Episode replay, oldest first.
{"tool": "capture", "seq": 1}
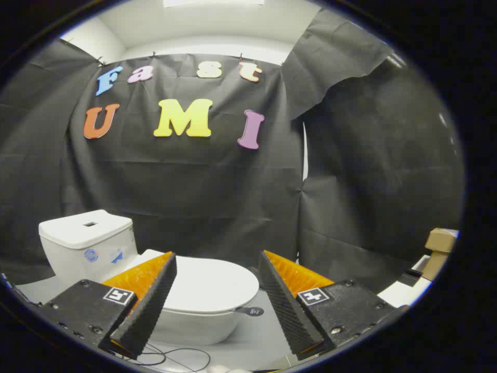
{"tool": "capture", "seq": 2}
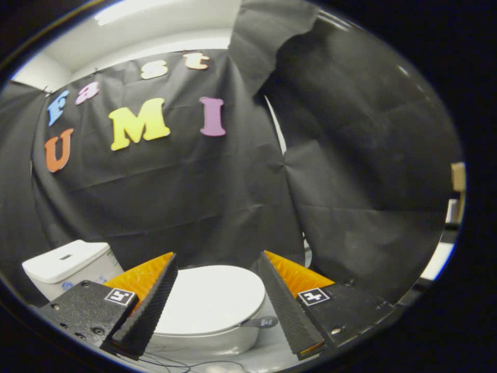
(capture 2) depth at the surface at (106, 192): 75.4 centimetres
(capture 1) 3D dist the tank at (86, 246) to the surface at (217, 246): 91.4 centimetres
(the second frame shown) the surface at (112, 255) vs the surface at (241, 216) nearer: the surface at (112, 255)
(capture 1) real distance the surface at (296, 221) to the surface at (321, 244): 29.5 centimetres
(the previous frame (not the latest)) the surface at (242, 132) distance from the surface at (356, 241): 101.9 centimetres
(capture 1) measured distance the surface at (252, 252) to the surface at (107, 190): 117.5 centimetres
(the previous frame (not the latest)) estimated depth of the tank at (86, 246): 24.4 centimetres
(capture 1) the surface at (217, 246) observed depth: 108.4 centimetres
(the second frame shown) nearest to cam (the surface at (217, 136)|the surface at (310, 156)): the surface at (310, 156)
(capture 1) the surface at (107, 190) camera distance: 86.5 centimetres
